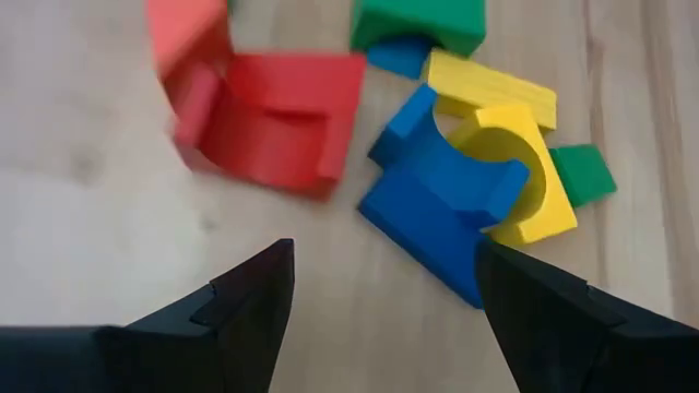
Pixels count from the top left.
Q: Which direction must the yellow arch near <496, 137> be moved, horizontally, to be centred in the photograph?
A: left
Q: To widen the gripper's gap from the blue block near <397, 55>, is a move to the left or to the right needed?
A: left
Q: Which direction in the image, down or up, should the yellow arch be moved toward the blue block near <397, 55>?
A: up
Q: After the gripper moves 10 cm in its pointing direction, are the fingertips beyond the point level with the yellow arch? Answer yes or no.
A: Yes.
